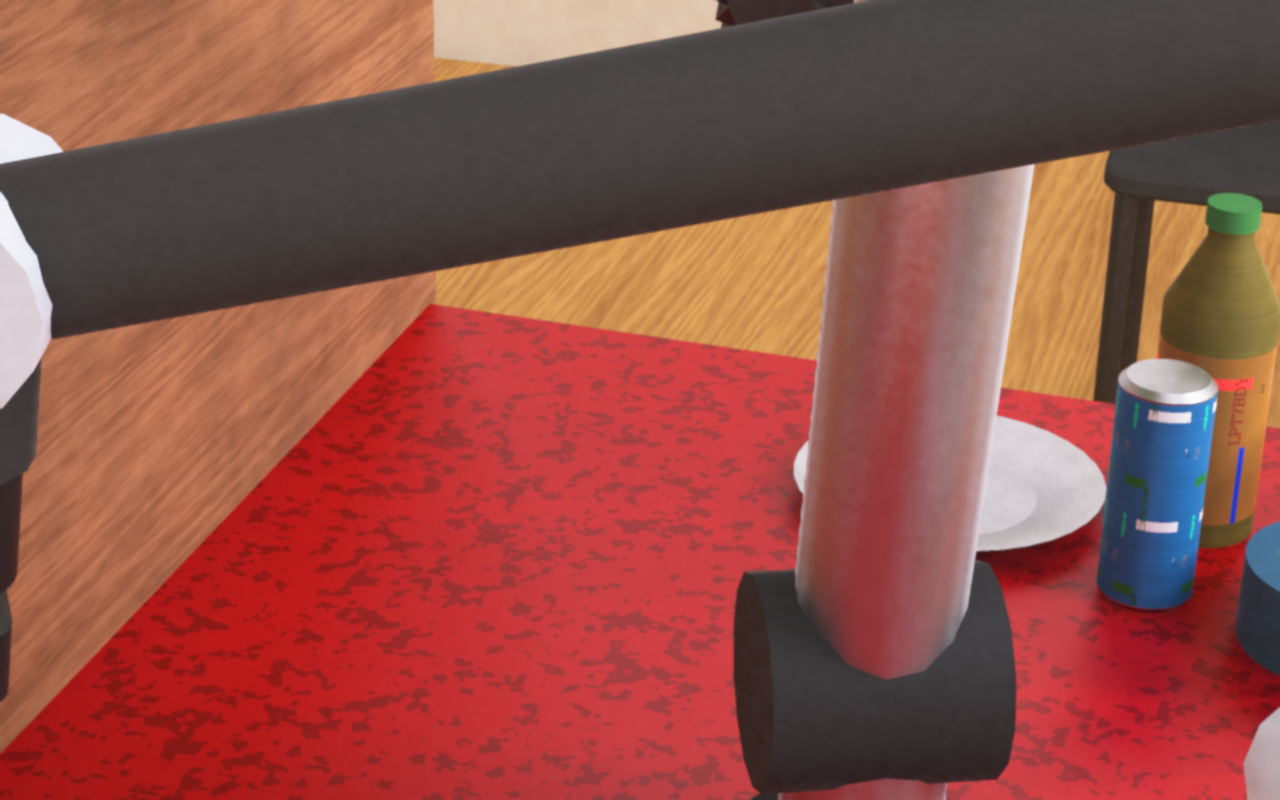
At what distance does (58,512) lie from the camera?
1395mm

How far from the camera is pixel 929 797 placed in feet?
3.988

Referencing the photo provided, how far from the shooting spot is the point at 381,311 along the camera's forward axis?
70.83 inches

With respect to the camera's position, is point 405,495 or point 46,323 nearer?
point 46,323

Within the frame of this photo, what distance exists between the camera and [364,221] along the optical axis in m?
0.888

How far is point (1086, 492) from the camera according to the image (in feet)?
5.335

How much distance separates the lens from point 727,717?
1.419 m

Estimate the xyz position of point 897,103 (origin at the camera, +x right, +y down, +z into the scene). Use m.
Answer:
(0.081, -0.093, 0.864)

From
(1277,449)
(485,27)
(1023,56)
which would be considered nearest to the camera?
(1023,56)

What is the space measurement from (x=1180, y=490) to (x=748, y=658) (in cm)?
37.1

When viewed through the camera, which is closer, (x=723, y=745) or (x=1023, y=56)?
(x=1023, y=56)

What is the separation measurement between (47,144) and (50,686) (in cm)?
52.5

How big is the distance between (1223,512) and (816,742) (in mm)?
498

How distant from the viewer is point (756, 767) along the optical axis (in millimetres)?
1209

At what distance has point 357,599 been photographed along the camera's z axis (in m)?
1.519

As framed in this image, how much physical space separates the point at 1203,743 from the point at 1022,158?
0.608 meters

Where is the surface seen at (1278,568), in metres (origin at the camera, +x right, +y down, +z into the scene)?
(0.341, 0.090, 1.476)
